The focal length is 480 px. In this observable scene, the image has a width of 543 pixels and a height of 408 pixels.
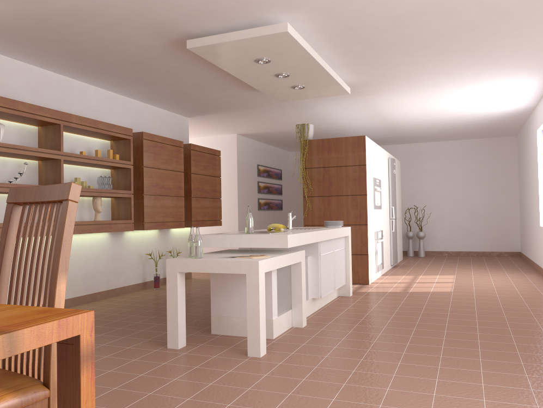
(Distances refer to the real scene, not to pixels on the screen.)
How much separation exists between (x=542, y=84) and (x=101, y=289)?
5.90 m

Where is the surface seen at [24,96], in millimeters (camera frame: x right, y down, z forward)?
(-2425, -1052, 4739)

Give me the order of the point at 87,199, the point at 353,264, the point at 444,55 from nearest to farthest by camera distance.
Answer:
the point at 444,55, the point at 87,199, the point at 353,264

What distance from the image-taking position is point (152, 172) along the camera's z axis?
6.02m

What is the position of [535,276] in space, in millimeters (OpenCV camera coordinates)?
(3768, 1039, 6917)

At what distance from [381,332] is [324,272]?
3.28ft

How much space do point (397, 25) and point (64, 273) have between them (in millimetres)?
3503

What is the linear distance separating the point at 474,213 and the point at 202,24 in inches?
325

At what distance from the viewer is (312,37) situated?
166 inches

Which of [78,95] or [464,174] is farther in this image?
[464,174]

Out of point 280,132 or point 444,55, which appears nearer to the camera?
point 444,55

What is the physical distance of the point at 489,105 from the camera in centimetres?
710

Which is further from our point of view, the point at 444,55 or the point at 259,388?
the point at 444,55

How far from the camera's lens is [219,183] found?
7672 millimetres

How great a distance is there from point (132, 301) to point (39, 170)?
1.77m

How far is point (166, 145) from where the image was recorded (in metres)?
6.32

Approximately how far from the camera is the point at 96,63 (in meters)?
4.80

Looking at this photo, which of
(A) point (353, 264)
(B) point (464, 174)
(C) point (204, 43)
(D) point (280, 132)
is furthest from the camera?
(B) point (464, 174)

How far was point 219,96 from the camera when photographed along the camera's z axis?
6.26 m

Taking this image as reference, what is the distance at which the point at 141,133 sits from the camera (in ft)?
19.3

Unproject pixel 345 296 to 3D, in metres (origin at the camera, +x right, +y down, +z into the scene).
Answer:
(0.85, 1.06, 5.57)

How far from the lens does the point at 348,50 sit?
15.0 ft

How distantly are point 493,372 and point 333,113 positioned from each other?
520 cm
